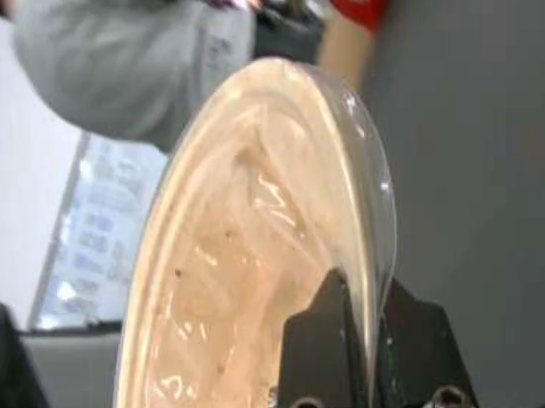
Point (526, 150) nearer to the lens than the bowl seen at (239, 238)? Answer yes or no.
No.
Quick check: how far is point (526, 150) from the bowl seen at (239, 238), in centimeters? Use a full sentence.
The distance of point (526, 150) from the bowl seen at (239, 238) is about 18.9 cm.
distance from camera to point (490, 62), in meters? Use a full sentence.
Point (490, 62) sits 0.333 m from the camera.
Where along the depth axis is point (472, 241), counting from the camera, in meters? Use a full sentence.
The distance between the lens and point (472, 241) is 0.310 m.
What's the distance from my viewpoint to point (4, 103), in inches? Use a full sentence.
In this image, the depth of point (4, 103) is roughly 130.5 in.
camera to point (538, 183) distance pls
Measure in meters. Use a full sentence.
The camera is separated from point (538, 183) by 0.253 m.
